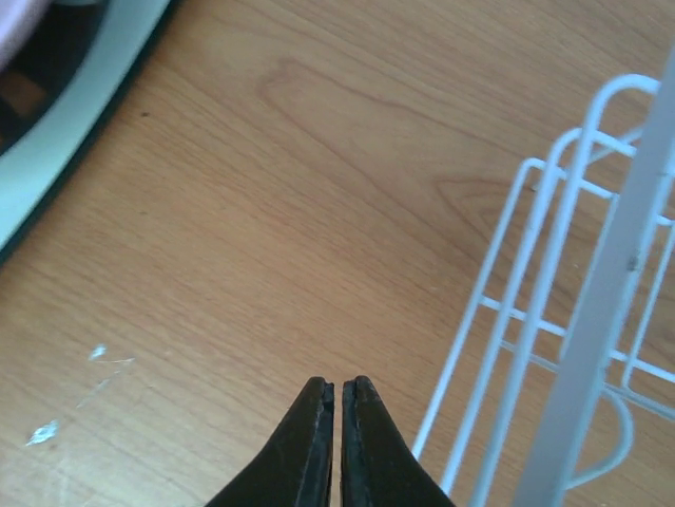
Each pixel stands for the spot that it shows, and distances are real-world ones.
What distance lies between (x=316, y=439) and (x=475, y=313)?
0.456 feet

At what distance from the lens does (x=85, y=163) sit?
0.175m

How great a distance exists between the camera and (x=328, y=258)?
18.5 centimetres

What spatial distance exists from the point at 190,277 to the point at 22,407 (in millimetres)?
86

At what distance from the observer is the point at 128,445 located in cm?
17.2

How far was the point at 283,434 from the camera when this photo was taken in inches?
2.59

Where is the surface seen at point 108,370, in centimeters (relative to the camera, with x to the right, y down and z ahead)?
(-9.7, 5.0, 17.3)

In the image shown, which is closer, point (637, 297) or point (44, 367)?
point (44, 367)

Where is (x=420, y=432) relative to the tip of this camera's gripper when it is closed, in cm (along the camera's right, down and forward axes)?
(3.6, 4.9, 9.0)

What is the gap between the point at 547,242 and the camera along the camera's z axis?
196mm

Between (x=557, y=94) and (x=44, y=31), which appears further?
(x=557, y=94)

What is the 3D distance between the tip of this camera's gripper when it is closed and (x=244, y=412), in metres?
0.099

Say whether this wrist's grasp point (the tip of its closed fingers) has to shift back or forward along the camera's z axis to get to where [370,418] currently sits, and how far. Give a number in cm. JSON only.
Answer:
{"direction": "back", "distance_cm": 2.4}

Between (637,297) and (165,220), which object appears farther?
(637,297)

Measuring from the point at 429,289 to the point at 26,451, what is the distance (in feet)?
0.600

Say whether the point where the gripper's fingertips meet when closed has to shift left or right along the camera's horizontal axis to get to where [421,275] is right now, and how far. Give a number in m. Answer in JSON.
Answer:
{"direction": "right", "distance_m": 0.037}

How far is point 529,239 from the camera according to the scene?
7.67 inches

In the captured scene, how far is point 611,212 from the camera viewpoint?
0.650 ft

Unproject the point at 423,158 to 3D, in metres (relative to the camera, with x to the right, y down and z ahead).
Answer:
(0.040, -0.043, 0.191)

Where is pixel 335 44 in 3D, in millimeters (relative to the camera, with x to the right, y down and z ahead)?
(-1, -95, 190)

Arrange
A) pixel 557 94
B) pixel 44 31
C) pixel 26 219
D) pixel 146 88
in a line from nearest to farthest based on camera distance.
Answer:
pixel 44 31 → pixel 26 219 → pixel 146 88 → pixel 557 94

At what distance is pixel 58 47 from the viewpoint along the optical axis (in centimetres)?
12.8

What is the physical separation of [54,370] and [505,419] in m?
0.199

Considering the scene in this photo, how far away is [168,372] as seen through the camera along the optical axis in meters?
0.175

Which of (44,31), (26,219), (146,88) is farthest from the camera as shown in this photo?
(146,88)

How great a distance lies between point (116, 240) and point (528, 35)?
21.5cm

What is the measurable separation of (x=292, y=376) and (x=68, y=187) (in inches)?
4.95
